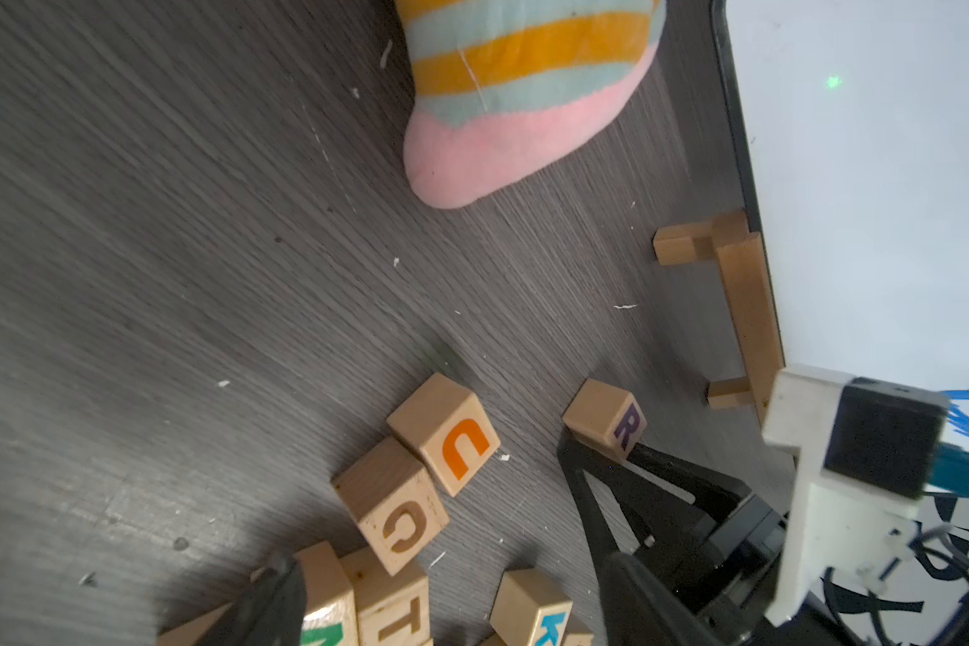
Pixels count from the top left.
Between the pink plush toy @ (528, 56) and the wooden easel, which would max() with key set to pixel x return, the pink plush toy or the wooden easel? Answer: the wooden easel
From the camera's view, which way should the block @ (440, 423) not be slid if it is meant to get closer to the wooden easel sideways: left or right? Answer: left
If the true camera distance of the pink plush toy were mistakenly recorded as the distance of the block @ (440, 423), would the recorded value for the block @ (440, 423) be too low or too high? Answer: too low
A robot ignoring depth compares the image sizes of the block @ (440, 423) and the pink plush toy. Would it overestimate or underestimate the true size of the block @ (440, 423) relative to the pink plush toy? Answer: underestimate
